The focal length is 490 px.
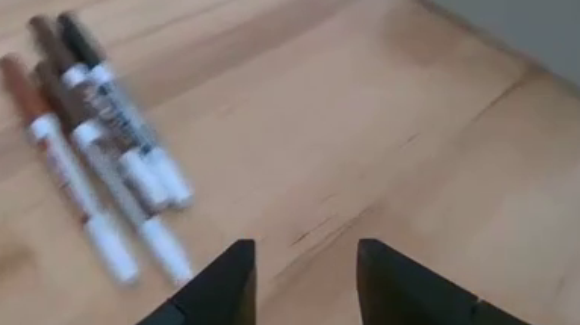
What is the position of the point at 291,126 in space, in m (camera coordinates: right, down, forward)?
(0.000, -0.019, 0.264)

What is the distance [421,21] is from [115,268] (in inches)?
10.58

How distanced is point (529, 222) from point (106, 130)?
0.22m

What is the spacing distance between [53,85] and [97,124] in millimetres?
33

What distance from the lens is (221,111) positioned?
0.854 ft

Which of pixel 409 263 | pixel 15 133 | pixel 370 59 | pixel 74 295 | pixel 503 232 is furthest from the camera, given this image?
pixel 370 59

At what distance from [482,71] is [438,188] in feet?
0.38

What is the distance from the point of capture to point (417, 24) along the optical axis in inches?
13.74

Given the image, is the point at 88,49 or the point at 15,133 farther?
the point at 88,49

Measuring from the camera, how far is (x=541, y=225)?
25.9 centimetres

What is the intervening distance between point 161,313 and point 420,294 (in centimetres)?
4.0

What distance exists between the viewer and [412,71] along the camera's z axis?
0.32 m

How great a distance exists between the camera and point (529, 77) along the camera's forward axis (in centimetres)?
33.8

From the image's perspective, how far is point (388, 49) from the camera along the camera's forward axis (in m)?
0.33

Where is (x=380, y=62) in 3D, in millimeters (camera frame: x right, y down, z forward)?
(57, -63, 315)

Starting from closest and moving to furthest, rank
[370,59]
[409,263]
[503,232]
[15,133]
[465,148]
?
[409,263]
[15,133]
[503,232]
[465,148]
[370,59]

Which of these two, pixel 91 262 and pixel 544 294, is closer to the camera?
pixel 91 262

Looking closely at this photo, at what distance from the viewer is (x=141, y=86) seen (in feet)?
0.85

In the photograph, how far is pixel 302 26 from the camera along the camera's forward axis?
0.32 metres

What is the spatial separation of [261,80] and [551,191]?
0.17 metres

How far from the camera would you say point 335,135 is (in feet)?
0.88

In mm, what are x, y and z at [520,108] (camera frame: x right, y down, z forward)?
(145, -34, 317)

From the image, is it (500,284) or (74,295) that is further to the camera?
(500,284)
